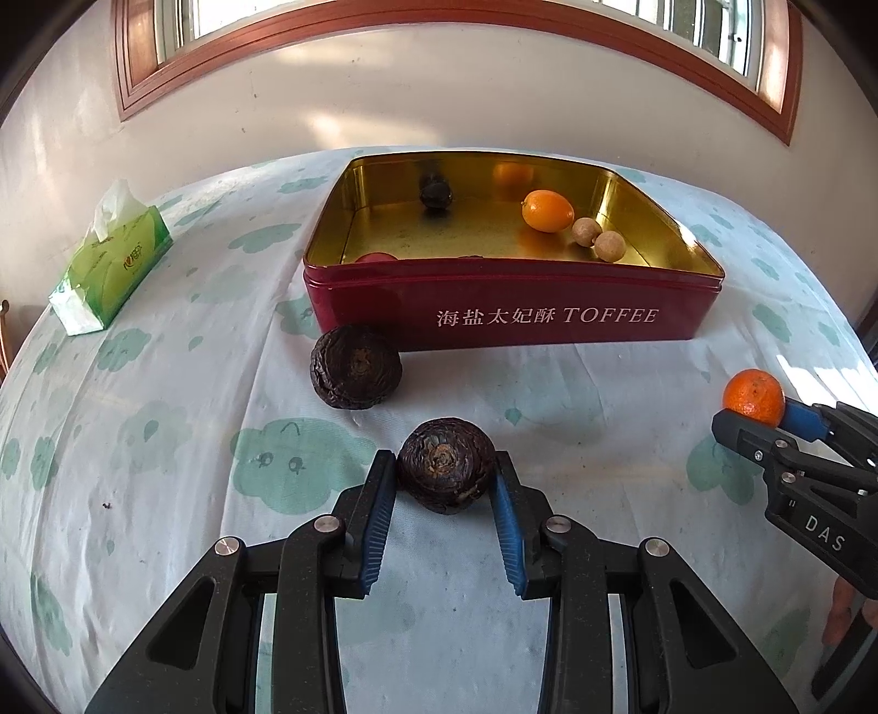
A gripper closing on the dark fruit located at (446, 462) needs an opening of about 0.032 m.
The orange fruit located at (547, 211) sits 0.225 m from the camera.
The estimated depth of the dark fruit located at (446, 462) from the camera is 0.108 m.
